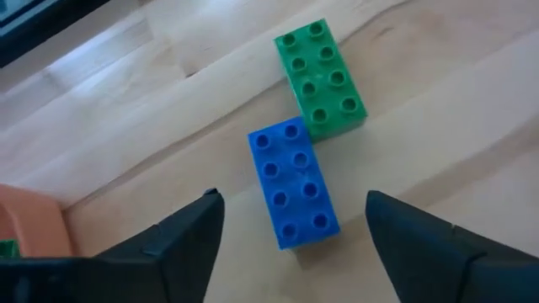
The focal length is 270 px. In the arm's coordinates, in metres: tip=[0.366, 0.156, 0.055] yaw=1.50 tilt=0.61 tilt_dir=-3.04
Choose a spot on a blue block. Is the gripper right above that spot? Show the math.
Blue block: at (293, 185)
Going straight down, the gripper lands at: (299, 205)
Error right in the picture ≈ -0.003 m
Error up in the picture ≈ 0.011 m
Picture right, in the arm's axes = (cos(yaw), sin(yaw)) = (cos(1.50), sin(1.50)) = (0.071, 0.997)
Picture up, in the arm's axes = (-sin(yaw), cos(yaw)) = (-0.997, 0.071)
Move = error right × picture right + error up × picture up = -0.003 × (0.071, 0.997) + 0.011 × (-0.997, 0.071) = (-0.011, -0.002) m
Target = tip + move = (0.366, 0.156) + (-0.011, -0.002) = (0.355, 0.154) m
Distance to move = √((-0.011)² + (-0.002)²) = 0.011 m
Lined up (within 0.02 m)? 0.011 < 0.02, so yes
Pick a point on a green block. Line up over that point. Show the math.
Green block: at (321, 77)
Going straight down, the gripper lands at: (299, 205)
Error right in the picture ≈ 0.013 m
Error up in the picture ≈ 0.068 m
Picture right, in the arm's axes = (cos(yaw), sin(yaw)) = (cos(1.50), sin(1.50)) = (0.071, 0.997)
Picture up, in the arm's axes = (-sin(yaw), cos(yaw)) = (-0.997, 0.071)
Move = error right × picture right + error up × picture up = 0.013 × (0.071, 0.997) + 0.068 × (-0.997, 0.071) = (-0.067, 0.018) m
Target = tip + move = (0.366, 0.156) + (-0.067, 0.018) = (0.299, 0.174) m
Distance to move = √((-0.067)² + 0.018²) = 0.069 m
Lined up already (within 0.02 m)? 0.069 ≥ 0.02, so no
